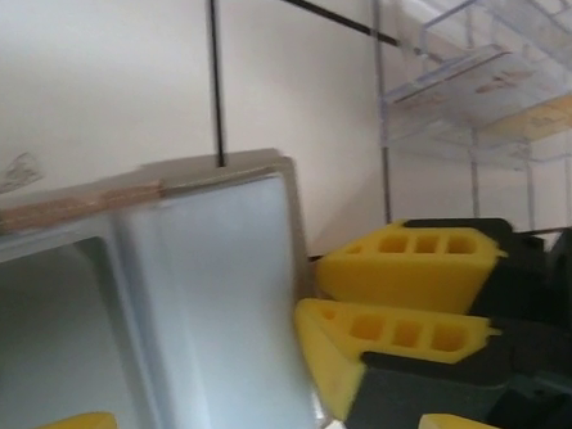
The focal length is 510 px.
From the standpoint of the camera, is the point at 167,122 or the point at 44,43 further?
the point at 167,122

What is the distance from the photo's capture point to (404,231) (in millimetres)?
191

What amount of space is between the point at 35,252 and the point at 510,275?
143 mm

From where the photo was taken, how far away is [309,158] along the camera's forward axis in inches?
7.85

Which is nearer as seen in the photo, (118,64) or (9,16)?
(9,16)

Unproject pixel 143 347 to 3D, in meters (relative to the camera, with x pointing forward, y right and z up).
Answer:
(0.131, -0.038, -0.035)

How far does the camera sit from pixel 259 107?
0.181 metres

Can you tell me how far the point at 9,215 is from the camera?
115mm

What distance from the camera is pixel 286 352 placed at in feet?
0.557

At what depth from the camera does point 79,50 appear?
13.3 cm

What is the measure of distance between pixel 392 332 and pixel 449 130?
171 millimetres

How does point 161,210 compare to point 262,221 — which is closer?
point 161,210

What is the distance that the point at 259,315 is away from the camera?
0.161 metres

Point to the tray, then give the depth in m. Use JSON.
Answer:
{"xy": [469, 57], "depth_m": 0.211}

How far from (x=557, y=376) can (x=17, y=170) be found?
14.3 centimetres

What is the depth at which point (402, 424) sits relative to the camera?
150mm

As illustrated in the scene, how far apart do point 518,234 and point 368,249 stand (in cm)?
5.2

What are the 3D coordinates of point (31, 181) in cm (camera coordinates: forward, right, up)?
(12.1, -6.2, 0.8)
